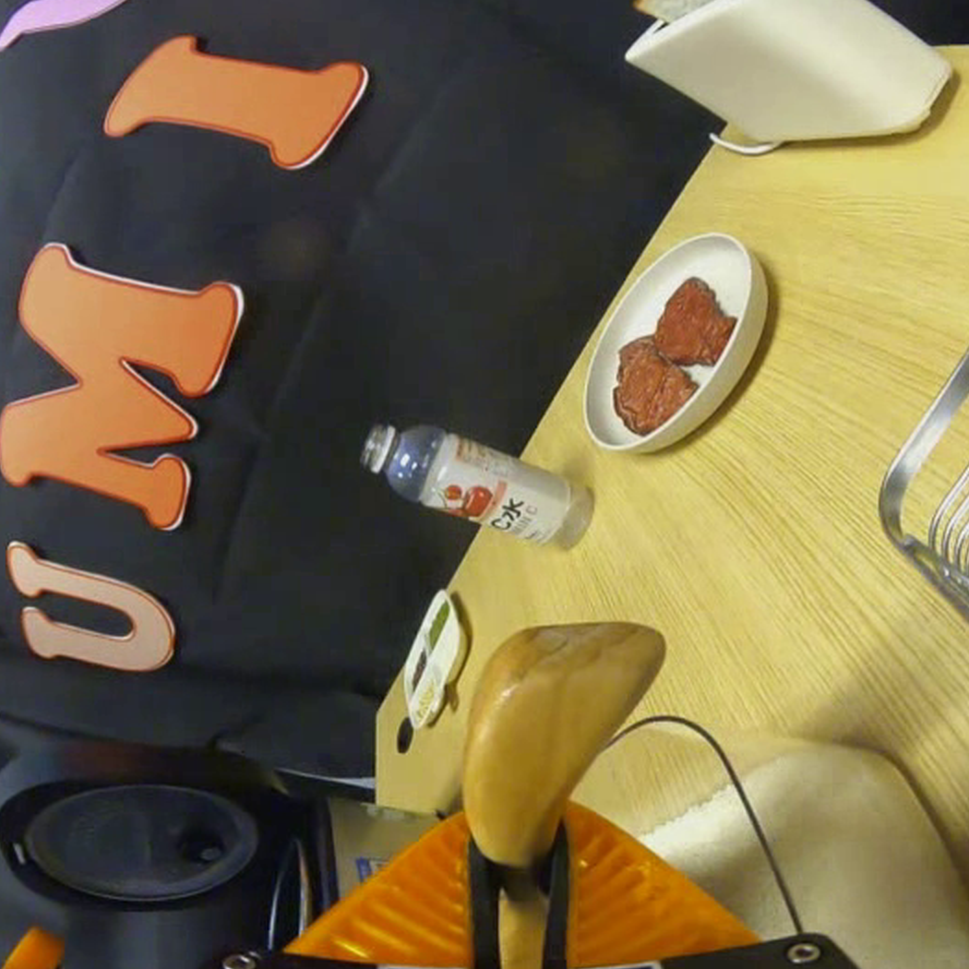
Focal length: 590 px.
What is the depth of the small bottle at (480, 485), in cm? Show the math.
Real span ≈ 19.9 cm
Opposite edges: (365, 441), (585, 526)
Apparent span = √((585 - 365)² + (526 - 441)²) = 236 px
Depth = focal length · real span / apparent span = 590 · 19.9 / 236 = 49.8 cm
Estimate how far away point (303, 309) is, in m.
0.595
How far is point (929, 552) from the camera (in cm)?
20.4
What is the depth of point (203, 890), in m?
0.404
